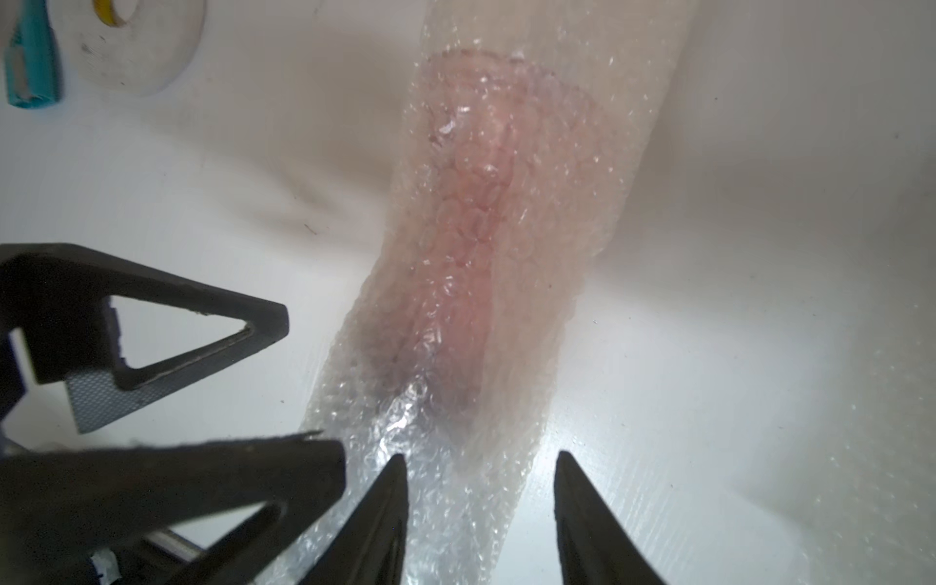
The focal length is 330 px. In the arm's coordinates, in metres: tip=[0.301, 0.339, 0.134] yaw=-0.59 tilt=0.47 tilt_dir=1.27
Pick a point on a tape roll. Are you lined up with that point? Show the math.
Tape roll: pixel (131, 55)
Going straight down, the gripper lands at: (501, 367)
Gap right in the picture ≈ -0.280 m
Gap up in the picture ≈ 0.208 m
Picture right, in the arm's axes = (cos(yaw), sin(yaw)) = (cos(-0.59), sin(-0.59)) = (0.831, -0.556)
Picture up, in the arm's axes = (-sin(yaw), cos(yaw)) = (0.556, 0.831)
Move = gap right * picture right + gap up * picture up = -0.280 * (0.831, -0.556) + 0.208 * (0.556, 0.831) = (-0.117, 0.329) m
Target = tip + move = (0.301, 0.339) + (-0.117, 0.329) = (0.184, 0.668) m
Distance to move = sqrt((-0.117)^2 + 0.329^2) = 0.349 m
Lined up (within 0.02 m)? 0.349 >= 0.02, so no
